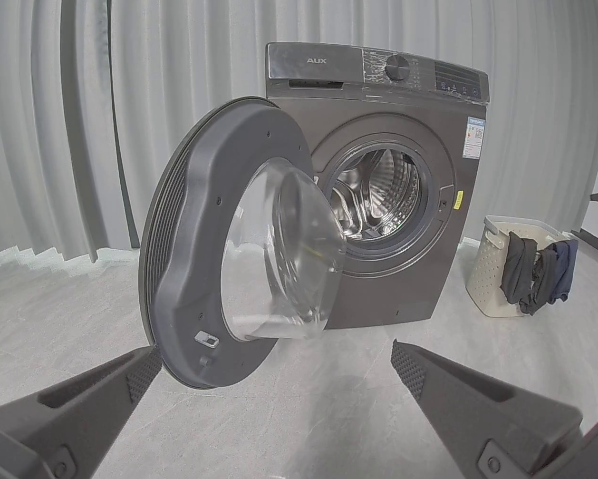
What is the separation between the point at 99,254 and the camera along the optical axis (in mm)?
1122

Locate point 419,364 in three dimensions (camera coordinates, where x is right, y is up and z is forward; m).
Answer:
(0.047, -0.048, 0.086)

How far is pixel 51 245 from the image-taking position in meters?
0.960

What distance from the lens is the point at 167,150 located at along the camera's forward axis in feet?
3.223

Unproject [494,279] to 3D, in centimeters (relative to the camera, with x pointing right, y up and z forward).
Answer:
(76.5, -16.6, 83.2)

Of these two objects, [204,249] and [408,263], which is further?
[408,263]

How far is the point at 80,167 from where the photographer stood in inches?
33.45

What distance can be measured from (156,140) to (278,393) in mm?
1116

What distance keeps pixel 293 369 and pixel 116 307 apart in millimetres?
743

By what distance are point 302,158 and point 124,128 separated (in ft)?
3.197

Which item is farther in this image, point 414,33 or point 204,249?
point 414,33

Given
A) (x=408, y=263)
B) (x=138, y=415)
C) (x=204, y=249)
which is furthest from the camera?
(x=408, y=263)

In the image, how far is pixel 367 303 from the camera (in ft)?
2.582

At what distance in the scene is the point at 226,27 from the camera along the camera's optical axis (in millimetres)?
801

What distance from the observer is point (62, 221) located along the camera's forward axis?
874mm

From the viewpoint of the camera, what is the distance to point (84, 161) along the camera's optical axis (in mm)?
870

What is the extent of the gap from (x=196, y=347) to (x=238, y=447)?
1.492ft

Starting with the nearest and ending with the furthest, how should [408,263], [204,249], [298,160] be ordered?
[204,249] → [298,160] → [408,263]

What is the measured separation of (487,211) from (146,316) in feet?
5.878

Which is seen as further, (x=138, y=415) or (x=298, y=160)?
(x=138, y=415)

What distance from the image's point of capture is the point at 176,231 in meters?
0.212

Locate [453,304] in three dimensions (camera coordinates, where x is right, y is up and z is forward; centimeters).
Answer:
(66.7, -28.2, 97.0)

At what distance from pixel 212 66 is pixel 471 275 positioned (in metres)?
1.462
